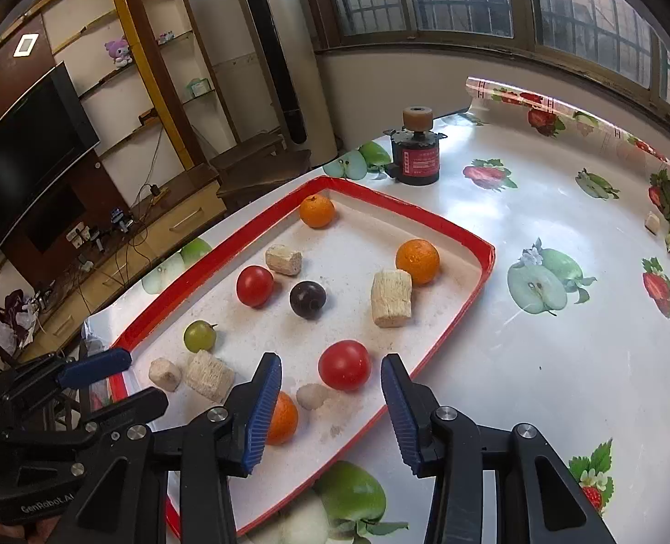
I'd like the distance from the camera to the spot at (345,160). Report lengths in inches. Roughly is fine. 14 in
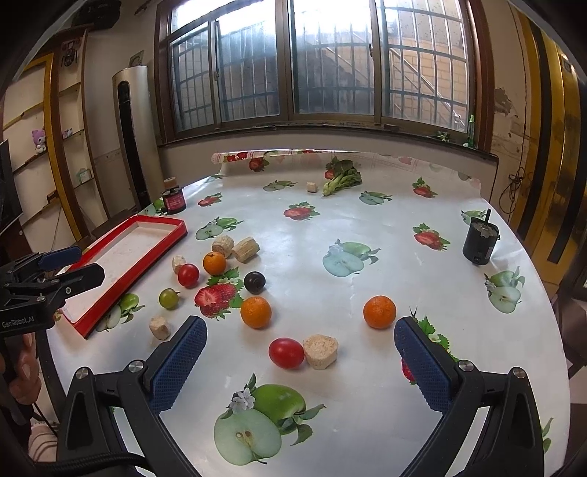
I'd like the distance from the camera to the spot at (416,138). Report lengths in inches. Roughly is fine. 41 in
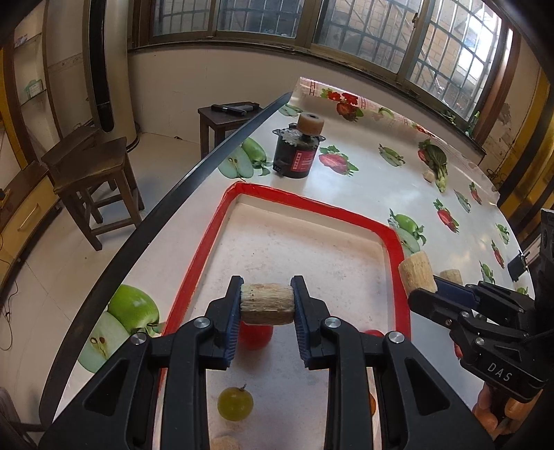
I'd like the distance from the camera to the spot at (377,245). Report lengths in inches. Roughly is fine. 9 in
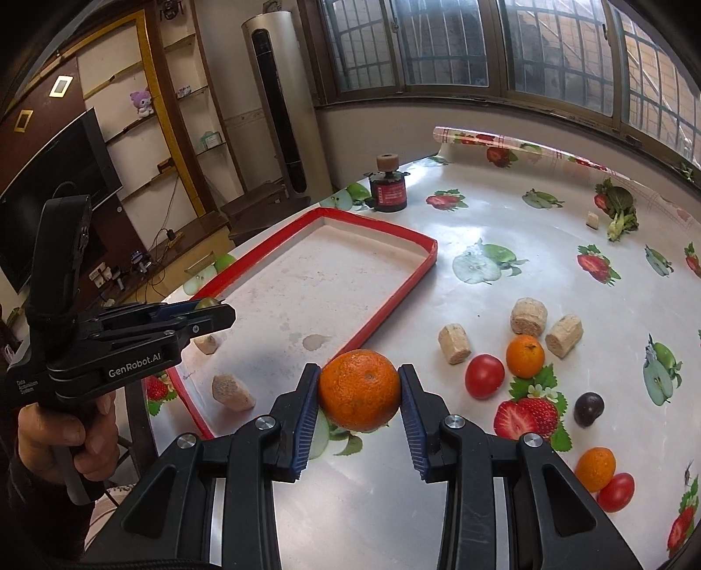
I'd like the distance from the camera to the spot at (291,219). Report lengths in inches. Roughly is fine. 16 in
